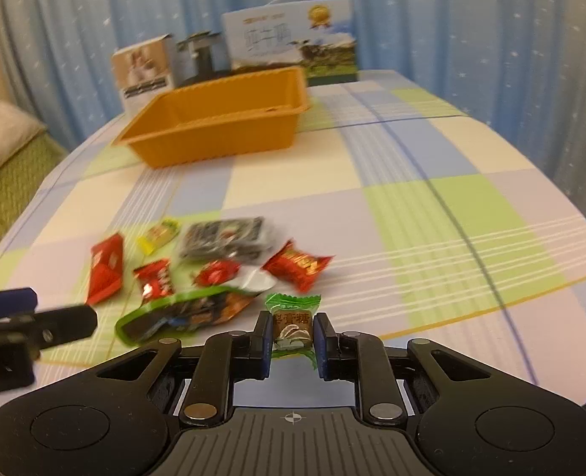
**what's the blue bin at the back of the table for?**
there's no blue bin, it's orange

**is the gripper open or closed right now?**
closed, or nearly so, around a small item

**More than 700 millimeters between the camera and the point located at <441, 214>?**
No

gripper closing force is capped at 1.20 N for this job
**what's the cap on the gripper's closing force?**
1.20 N

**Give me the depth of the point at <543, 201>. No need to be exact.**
266 millimeters

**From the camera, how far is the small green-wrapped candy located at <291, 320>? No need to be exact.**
138 millimeters

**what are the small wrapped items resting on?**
a striped, flowery tablecloth

